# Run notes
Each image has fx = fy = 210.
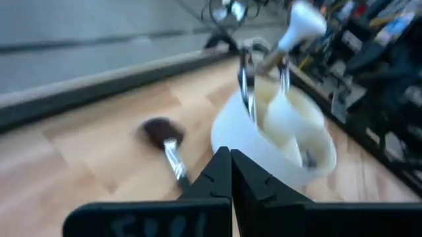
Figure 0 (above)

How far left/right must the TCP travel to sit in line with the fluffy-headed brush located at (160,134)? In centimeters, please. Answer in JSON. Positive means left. {"left_cm": 7.6}
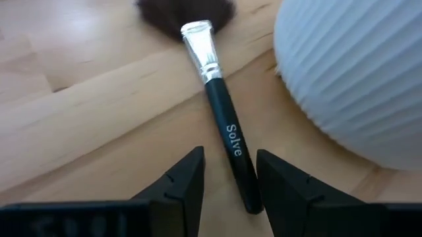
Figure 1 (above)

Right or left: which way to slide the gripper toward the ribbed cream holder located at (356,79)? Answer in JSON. {"estimate": "right"}
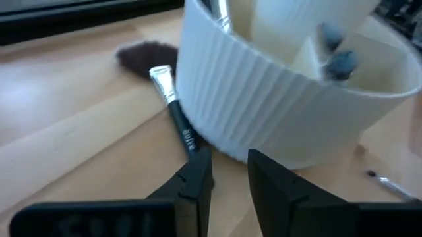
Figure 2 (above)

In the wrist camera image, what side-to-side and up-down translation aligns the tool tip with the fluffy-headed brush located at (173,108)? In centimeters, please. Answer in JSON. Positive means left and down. {"left_cm": 4.2, "down_cm": -0.7}
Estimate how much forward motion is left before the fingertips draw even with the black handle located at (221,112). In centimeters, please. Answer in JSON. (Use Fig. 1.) {"estimate_cm": 1.1}
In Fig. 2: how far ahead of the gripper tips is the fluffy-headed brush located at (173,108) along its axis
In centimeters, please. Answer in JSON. {"estimate_cm": 6.4}
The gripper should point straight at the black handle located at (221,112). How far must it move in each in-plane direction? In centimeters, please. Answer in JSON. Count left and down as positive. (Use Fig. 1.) {"left_cm": 0.6, "down_cm": -2.1}
